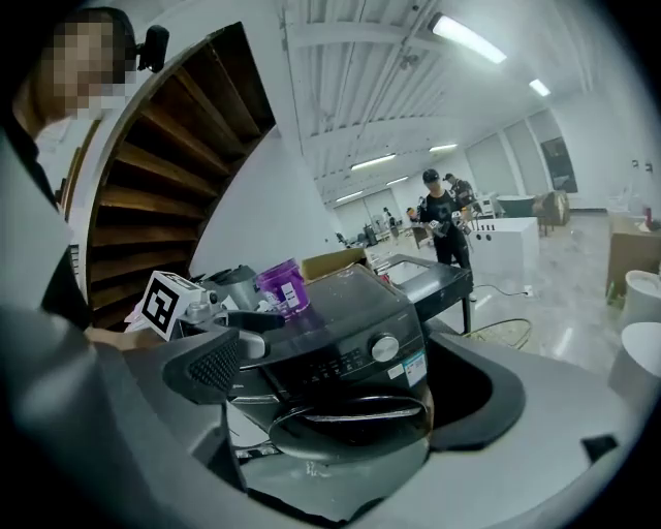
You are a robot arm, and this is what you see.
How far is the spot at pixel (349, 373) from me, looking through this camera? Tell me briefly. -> Depth: 31 cm.
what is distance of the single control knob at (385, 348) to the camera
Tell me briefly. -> Roughly 29 cm from the viewpoint.
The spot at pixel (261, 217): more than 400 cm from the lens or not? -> no
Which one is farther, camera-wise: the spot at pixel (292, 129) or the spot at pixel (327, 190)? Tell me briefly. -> The spot at pixel (327, 190) is the more distant one.
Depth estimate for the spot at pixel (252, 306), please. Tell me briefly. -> I'd estimate 118 cm.
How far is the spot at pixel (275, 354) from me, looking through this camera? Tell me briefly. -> Roughly 33 cm from the viewpoint.
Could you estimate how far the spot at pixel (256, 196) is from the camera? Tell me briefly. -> That's 150 cm.
